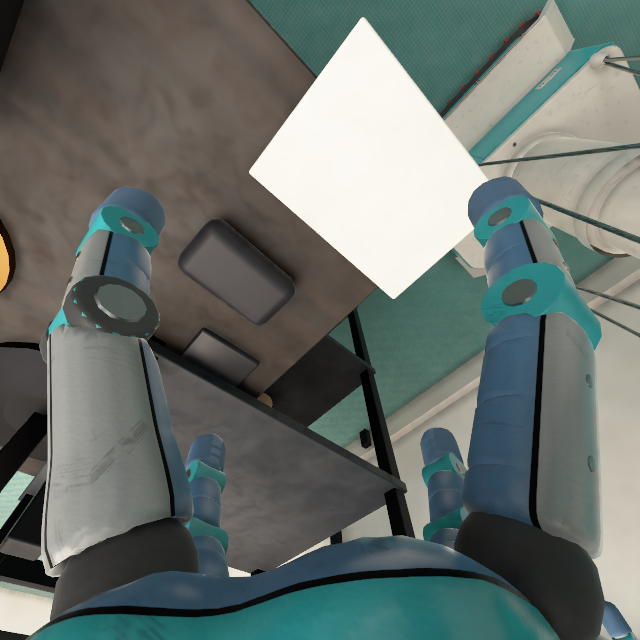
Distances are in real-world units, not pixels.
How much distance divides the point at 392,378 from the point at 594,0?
1230 millimetres

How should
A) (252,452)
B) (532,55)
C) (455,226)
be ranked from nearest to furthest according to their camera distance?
(455,226)
(252,452)
(532,55)

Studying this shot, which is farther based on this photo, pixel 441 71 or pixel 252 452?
pixel 441 71

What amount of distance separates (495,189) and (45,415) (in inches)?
19.38

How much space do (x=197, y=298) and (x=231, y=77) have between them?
0.620 feet

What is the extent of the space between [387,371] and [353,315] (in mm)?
591

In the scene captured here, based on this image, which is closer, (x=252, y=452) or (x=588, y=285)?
(x=252, y=452)

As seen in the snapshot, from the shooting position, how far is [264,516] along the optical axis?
513 millimetres

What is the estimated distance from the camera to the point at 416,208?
11.42 inches

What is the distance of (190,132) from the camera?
0.257m

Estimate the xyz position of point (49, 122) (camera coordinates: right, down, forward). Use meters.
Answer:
(-0.203, -0.148, 0.251)

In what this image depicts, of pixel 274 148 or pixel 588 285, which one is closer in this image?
pixel 274 148

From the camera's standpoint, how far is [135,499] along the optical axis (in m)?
0.041

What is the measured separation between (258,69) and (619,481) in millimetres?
1168

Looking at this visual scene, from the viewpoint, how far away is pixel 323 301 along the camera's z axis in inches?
13.47

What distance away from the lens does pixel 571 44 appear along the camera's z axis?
752 mm

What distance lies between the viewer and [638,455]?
84.9cm

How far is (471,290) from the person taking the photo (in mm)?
1201

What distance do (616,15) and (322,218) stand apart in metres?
1.091

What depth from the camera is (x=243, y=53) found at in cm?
23.3

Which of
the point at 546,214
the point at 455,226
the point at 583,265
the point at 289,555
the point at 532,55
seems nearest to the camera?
the point at 455,226

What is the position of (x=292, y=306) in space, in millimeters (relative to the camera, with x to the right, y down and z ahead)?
(-28, -14, 344)

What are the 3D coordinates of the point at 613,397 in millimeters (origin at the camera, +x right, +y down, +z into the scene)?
(842, 222, 960)
